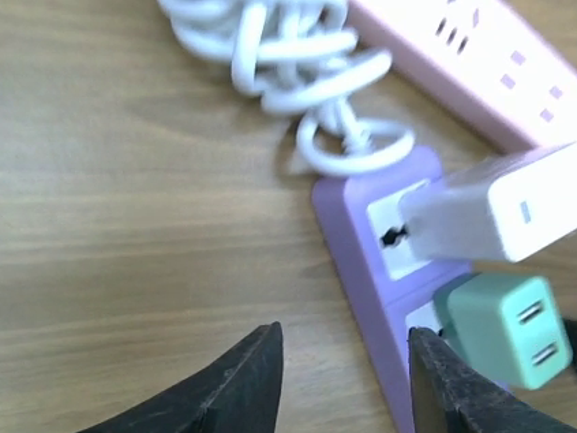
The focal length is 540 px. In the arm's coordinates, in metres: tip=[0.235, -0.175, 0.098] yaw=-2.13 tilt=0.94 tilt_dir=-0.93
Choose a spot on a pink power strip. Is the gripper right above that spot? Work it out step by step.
Pink power strip: pixel (459, 41)
Going straight down, the gripper lands at: (261, 308)
Offset right in the image ≈ 0.078 m
Offset up in the image ≈ 0.114 m
Image right, in the arm's axes = (cos(yaw), sin(yaw)) = (cos(-2.13), sin(-2.13)) = (-0.531, -0.848)
Image up, in the arm's axes = (-sin(yaw), cos(yaw)) = (0.848, -0.531)
Move = offset right × image right + offset up × image up = 0.078 × (-0.531, -0.848) + 0.114 × (0.848, -0.531) = (0.055, -0.127) m
New position = tip + move = (0.235, -0.175) + (0.055, -0.127) = (0.290, -0.302) m
Distance to move = √(0.055² + (-0.127)²) = 0.138 m
Lined up (within 0.02 m)? 0.138 ≥ 0.02, so no
